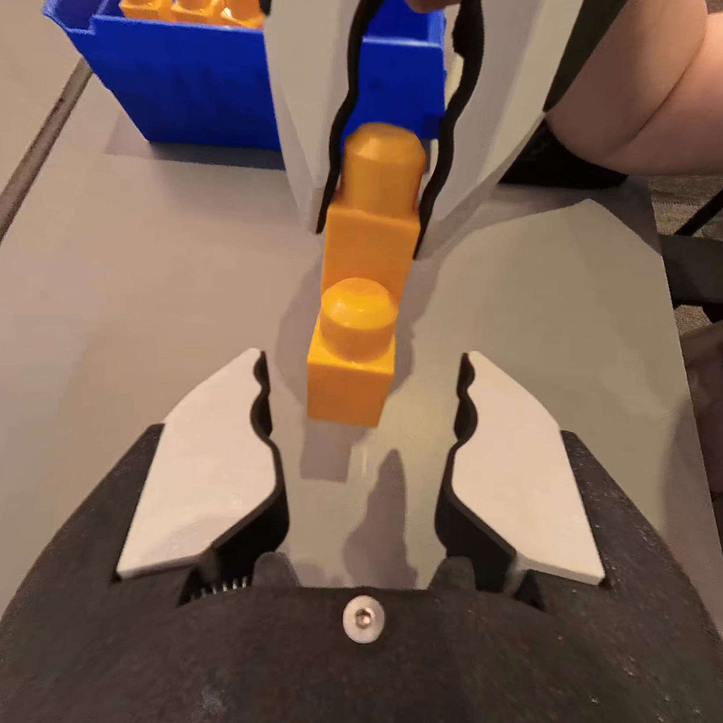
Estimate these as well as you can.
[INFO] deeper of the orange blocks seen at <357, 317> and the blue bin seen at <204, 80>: blue bin
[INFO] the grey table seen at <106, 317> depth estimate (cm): 29
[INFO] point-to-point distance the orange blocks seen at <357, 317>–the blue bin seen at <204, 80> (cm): 30
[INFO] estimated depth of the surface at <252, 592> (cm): 5
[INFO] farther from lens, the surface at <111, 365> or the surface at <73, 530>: surface at <111, 365>
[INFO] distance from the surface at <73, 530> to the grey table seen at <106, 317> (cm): 28
